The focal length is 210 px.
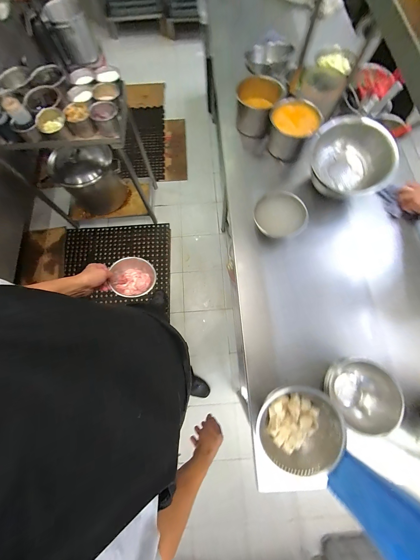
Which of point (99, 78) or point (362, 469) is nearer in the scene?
point (362, 469)

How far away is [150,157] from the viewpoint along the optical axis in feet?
6.848

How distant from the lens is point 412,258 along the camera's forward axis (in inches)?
30.59

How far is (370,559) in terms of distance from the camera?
3.458 ft

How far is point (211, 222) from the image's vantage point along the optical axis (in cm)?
178.8

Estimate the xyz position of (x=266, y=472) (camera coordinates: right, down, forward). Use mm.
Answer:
(153, 521, 569)

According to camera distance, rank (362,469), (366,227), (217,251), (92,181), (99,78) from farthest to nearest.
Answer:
1. (217,251)
2. (92,181)
3. (99,78)
4. (366,227)
5. (362,469)

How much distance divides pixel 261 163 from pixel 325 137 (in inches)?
10.11

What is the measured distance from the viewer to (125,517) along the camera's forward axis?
0.173 m

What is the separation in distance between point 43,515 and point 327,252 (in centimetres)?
111.0

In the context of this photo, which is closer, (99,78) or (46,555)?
(46,555)

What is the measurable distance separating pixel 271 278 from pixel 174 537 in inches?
39.24

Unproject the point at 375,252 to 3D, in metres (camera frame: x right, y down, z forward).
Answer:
(0.676, -0.110, 0.855)

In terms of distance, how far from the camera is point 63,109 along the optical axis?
100.5 centimetres

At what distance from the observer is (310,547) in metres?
1.190

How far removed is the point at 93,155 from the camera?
1.450 meters

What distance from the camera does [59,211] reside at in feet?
5.739

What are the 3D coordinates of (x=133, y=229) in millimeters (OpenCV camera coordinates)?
(-652, -432, 1795)

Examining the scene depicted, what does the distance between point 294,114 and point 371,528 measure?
1113mm

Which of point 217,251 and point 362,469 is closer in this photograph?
point 362,469

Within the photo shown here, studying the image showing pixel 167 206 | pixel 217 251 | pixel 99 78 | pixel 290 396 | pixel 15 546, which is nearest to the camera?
pixel 15 546

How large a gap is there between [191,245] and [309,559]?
6.737 ft

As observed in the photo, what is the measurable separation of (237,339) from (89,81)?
1716mm
